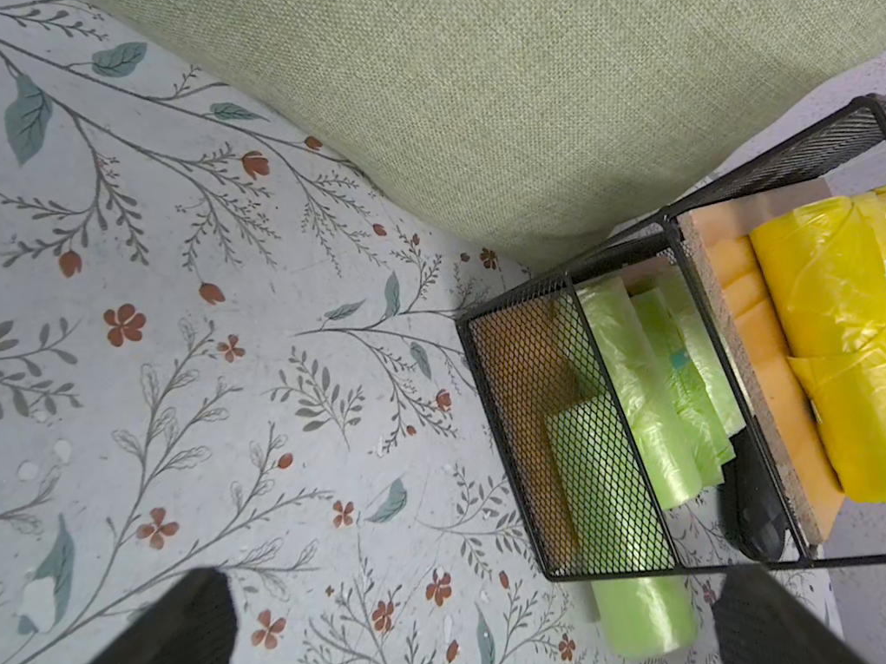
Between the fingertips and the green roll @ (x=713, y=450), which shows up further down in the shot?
the fingertips
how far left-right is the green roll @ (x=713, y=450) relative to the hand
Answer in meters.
0.157 to the right
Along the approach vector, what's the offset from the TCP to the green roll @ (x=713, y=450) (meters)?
0.248
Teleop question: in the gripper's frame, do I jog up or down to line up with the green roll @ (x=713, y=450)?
down
